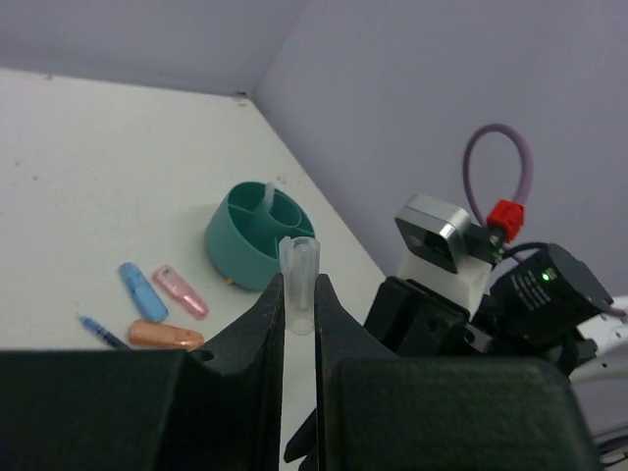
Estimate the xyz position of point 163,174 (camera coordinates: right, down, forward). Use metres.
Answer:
(-0.251, -0.103, 0.610)

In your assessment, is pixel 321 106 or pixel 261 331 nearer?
pixel 261 331

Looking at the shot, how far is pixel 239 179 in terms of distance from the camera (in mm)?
723

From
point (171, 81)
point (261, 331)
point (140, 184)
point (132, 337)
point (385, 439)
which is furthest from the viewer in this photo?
point (171, 81)

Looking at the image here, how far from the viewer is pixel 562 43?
0.61 m

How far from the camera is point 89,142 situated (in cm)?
55.9

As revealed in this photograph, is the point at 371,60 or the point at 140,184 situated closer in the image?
the point at 140,184

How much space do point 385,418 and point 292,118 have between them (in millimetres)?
966

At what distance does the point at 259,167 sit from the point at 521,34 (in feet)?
1.73

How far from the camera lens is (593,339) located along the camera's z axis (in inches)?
13.31

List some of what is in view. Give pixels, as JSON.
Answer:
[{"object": "clear cap", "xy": [298, 281]}]

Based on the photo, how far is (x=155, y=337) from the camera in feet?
1.41

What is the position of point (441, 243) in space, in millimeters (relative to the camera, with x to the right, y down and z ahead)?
(69, 3, 218)

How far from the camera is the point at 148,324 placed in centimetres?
43.5

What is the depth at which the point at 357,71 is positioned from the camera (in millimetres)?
824

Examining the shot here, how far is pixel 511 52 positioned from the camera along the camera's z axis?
0.65 meters

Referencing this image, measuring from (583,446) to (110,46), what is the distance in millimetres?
815

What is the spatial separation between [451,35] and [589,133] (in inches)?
11.68
